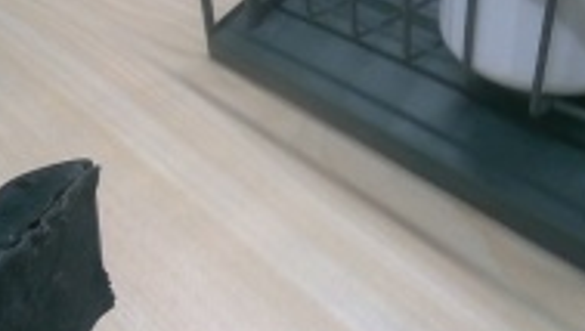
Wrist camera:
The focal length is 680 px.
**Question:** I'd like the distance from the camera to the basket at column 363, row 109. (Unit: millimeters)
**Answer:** Around 282 millimeters.

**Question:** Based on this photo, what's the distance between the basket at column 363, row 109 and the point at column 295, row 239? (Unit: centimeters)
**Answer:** About 6.8 centimeters.

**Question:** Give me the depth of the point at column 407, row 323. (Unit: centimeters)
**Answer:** It's roughly 21.6 centimeters from the lens.

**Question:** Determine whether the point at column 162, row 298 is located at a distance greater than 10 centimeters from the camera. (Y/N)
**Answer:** Y.

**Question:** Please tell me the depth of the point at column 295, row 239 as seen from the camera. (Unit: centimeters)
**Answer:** The point at column 295, row 239 sits about 24.8 centimeters away.

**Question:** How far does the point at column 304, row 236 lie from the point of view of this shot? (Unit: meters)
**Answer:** 0.248 meters.

